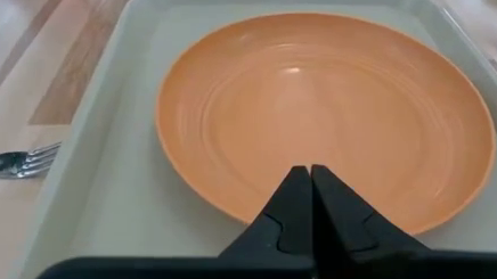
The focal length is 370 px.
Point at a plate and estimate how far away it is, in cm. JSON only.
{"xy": [300, 89], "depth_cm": 33.5}
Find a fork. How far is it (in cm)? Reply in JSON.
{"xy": [16, 164], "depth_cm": 27.5}
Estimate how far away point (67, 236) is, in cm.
23.3
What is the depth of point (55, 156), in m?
0.281
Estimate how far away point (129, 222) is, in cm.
24.3
